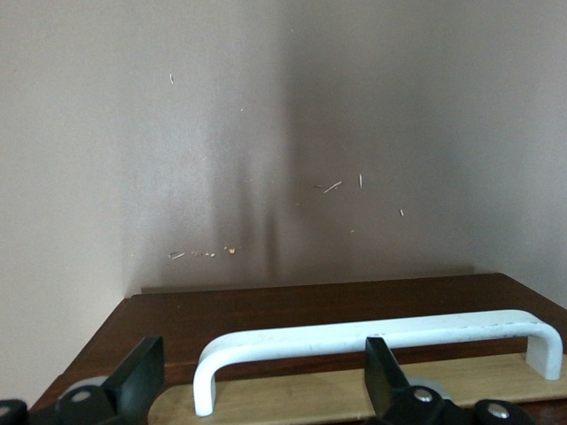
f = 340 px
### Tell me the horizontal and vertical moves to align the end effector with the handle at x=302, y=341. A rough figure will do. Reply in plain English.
Move 0.02 m right and 0.01 m up to align with the handle at x=302, y=341.

